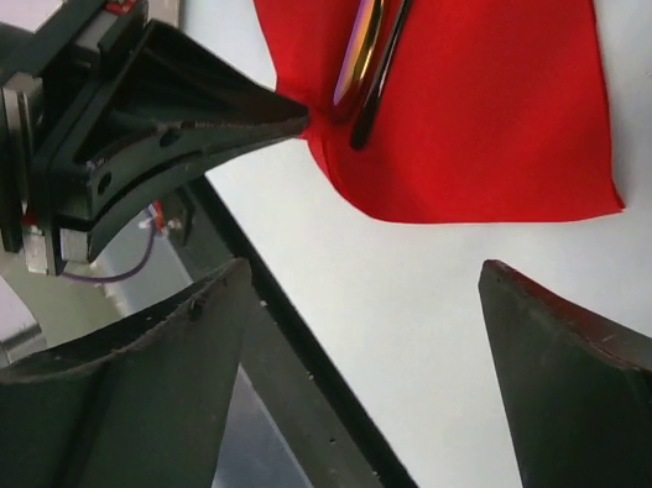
### Compute the distance along the gripper's forward axis from the finger tips to the red square paper napkin located at (491, 131).
Roughly 7.4 cm

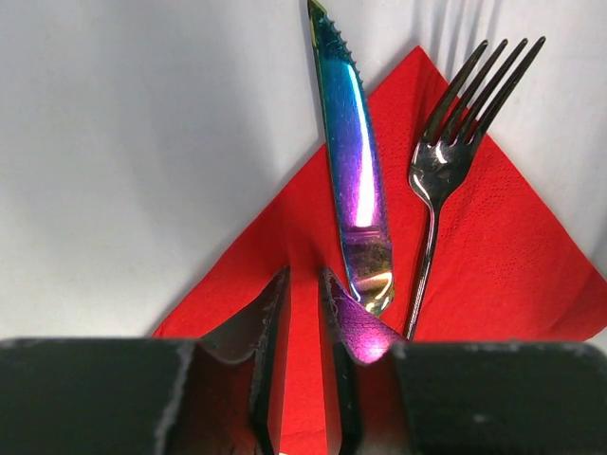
### Compute the distance along the gripper's forward axis from the finger tips to the iridescent utensil located at (358, 196).
Roughly 1.1 cm

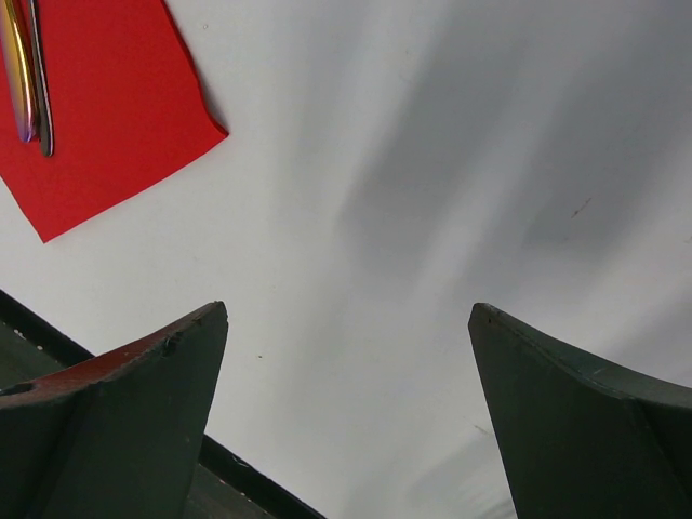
### Compute the distance along the gripper's forward axis from the finger tips to the red square paper napkin located at (133, 121).
Roughly 12.1 cm

